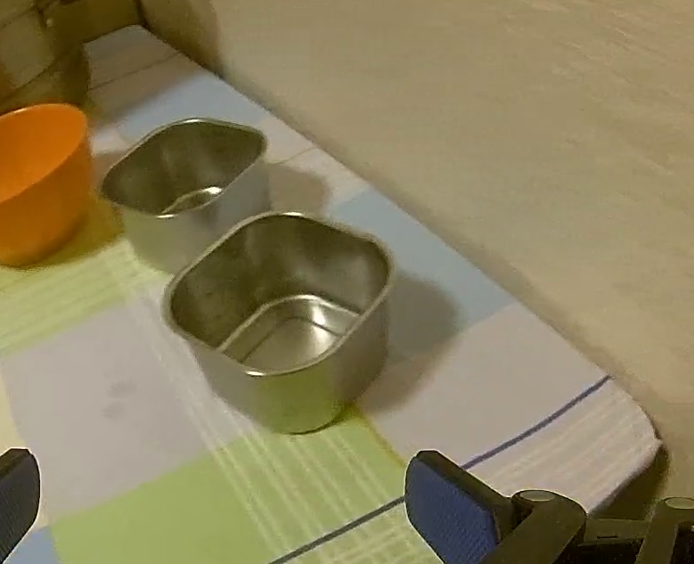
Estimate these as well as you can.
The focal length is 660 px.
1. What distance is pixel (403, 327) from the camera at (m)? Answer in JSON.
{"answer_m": 0.389}
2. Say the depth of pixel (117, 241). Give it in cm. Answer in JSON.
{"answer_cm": 48.4}
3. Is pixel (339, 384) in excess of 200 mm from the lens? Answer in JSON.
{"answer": true}
